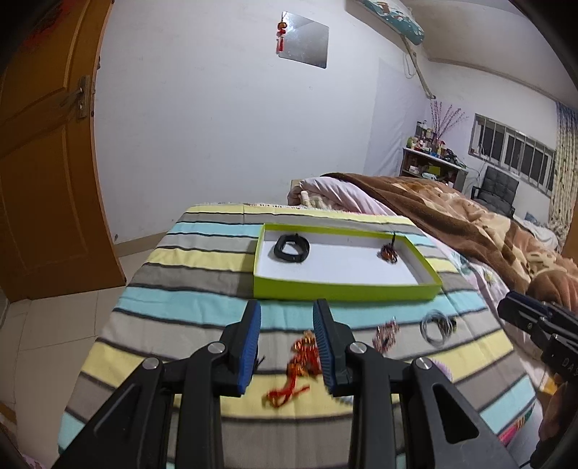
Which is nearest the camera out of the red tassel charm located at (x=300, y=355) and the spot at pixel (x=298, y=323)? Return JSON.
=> {"value": "red tassel charm located at (x=300, y=355)"}
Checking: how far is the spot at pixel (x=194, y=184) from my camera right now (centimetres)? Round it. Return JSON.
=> {"value_cm": 119}
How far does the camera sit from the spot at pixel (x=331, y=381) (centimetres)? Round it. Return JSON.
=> {"value_cm": 7}
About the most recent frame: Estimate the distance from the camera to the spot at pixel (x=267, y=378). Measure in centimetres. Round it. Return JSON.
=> {"value_cm": 18}
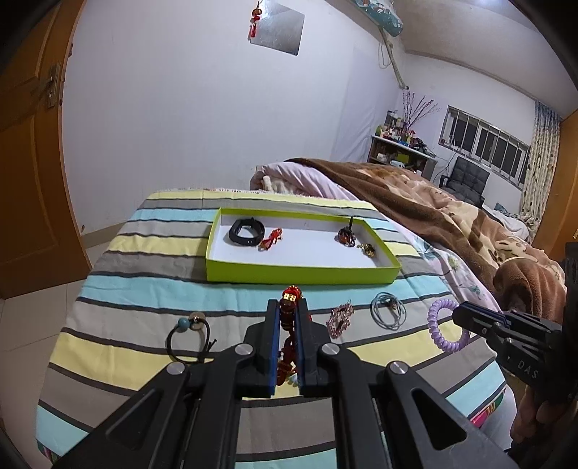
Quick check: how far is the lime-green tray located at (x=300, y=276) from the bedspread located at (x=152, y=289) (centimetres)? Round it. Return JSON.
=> {"value_cm": 19}
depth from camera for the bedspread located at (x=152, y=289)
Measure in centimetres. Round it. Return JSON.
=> {"value_cm": 23}
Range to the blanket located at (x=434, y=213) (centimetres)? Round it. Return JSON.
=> {"value_cm": 71}
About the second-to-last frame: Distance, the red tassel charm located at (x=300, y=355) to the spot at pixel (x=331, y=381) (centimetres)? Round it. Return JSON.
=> {"value_cm": 15}
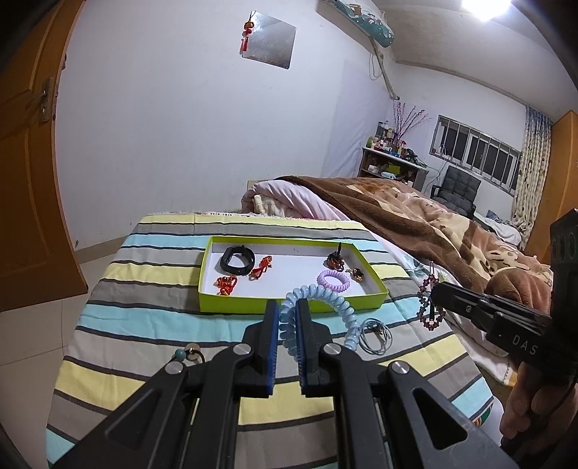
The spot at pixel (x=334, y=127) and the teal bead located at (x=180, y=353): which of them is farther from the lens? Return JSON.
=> {"value": "spot at pixel (x=334, y=127)"}
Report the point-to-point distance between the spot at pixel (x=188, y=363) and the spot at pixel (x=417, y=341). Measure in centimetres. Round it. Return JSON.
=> {"value_cm": 31}
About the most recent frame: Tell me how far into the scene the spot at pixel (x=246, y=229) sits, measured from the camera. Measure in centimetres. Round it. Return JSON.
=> {"value_cm": 47}
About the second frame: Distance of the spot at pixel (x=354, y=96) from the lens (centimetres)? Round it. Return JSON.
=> {"value_cm": 166}
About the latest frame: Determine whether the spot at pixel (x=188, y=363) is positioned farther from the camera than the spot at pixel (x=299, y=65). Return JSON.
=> {"value": false}
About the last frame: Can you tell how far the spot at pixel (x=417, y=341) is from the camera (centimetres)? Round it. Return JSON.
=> {"value_cm": 27}
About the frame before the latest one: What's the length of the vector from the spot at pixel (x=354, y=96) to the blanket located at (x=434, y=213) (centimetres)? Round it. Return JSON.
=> {"value_cm": 161}
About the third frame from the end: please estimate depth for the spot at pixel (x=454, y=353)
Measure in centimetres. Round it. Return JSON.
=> {"value_cm": 20}
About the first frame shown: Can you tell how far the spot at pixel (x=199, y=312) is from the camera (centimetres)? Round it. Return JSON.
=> {"value_cm": 24}
